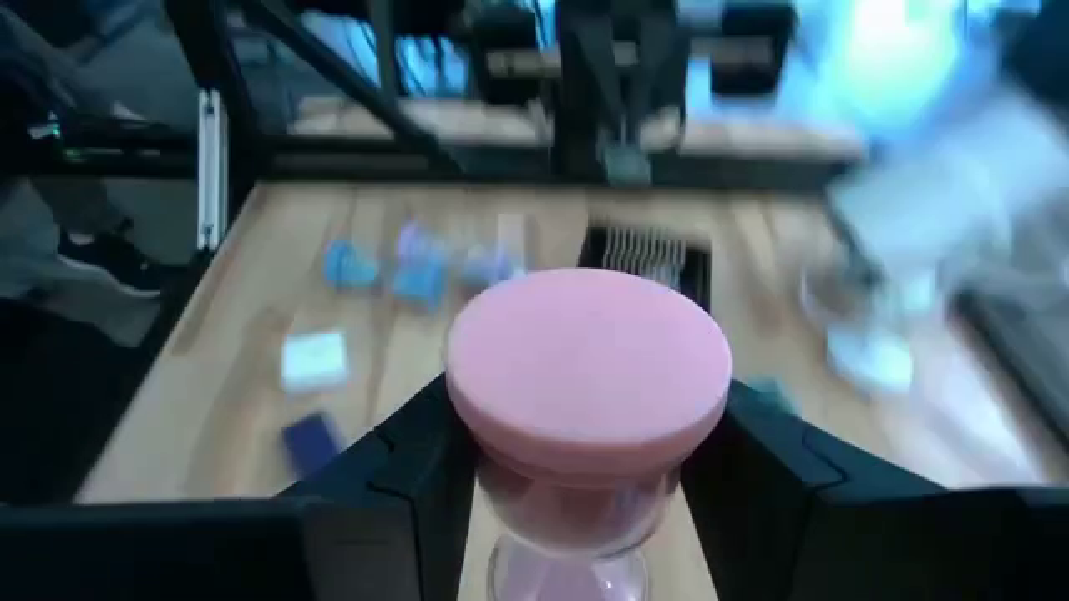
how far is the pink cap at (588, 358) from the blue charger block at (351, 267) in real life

approx. 17.7 inches

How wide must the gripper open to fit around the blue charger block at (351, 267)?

approx. 1.8 inches

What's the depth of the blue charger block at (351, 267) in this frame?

approx. 19.4 inches

